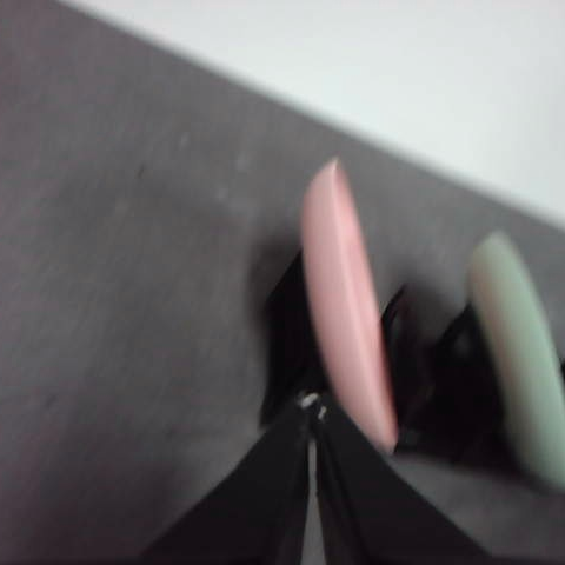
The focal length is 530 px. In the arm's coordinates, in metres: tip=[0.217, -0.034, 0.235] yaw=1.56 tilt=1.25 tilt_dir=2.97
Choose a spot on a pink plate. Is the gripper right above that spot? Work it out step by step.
Pink plate: pixel (345, 306)
Spot straight below the gripper: below the picture
Gap right in the picture ≈ 0.055 m
Gap up in the picture ≈ 0.134 m
Picture right, in the arm's axes = (cos(yaw), sin(yaw)) = (cos(1.56), sin(1.56)) = (0.011, 1.000)
Picture up, in the arm's axes = (-sin(yaw), cos(yaw)) = (-1.000, 0.011)
Move = gap right × picture right + gap up × picture up = 0.055 × (0.011, 1.000) + 0.134 × (-1.000, 0.011) = (-0.133, 0.056) m
Target = tip + move = (0.217, -0.034) + (-0.133, 0.056) = (0.084, 0.022) m
Distance to move = √((-0.133)² + 0.056²) = 0.144 m
Lined up (within 0.02 m)? 0.144 ≥ 0.02, so no
